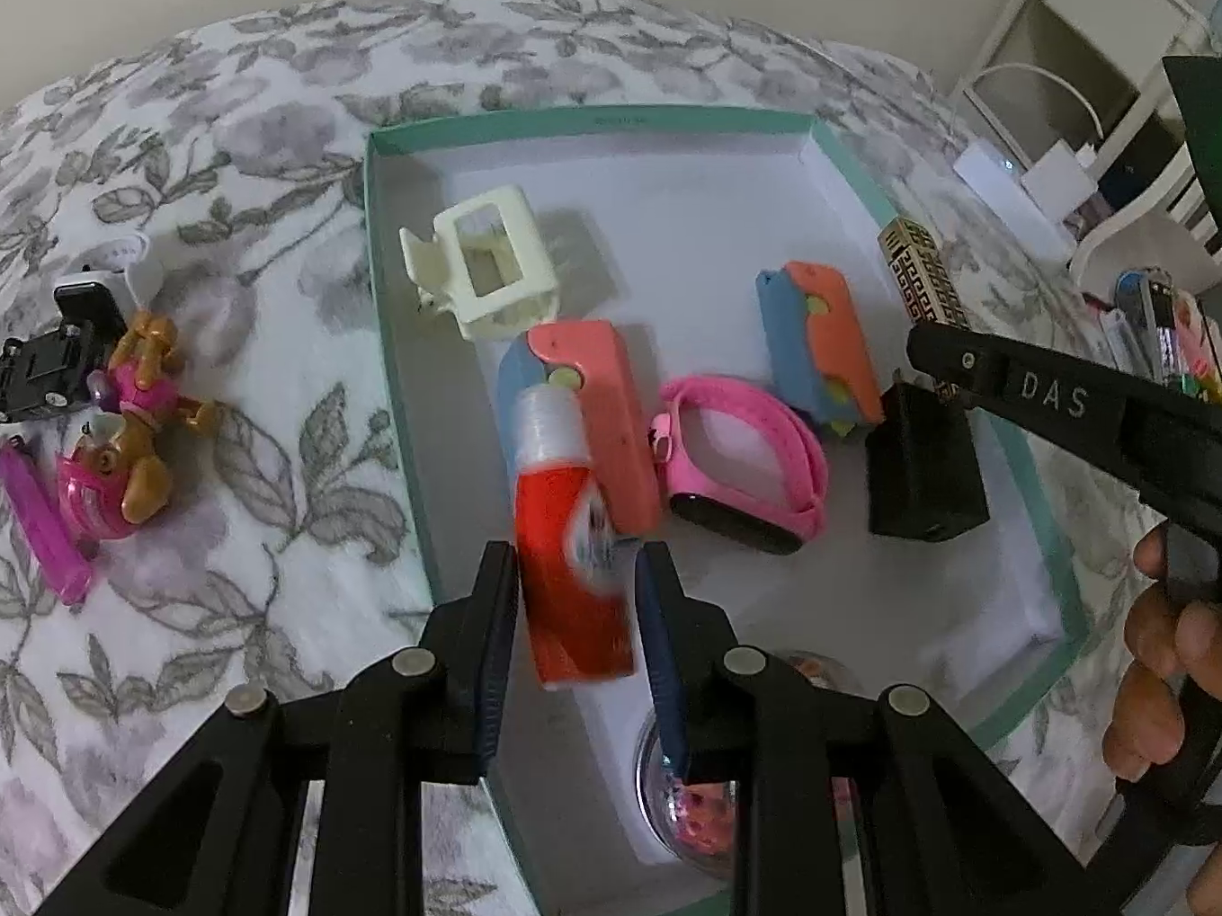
A grasp on the red stain-remover bottle requires a jaw opening of about 2.1 centimetres.
Relative to the camera, the red stain-remover bottle sits at a depth of 10.9 centimetres.
